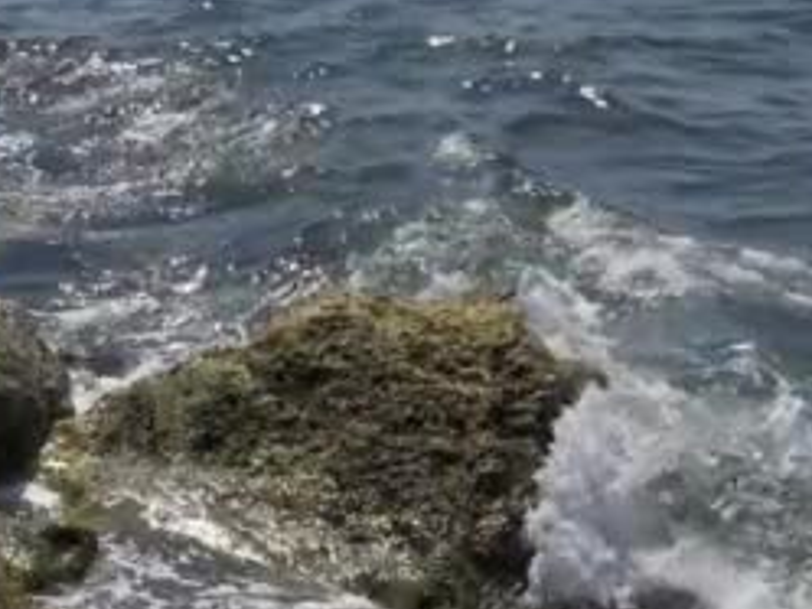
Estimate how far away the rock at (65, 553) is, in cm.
1082.8
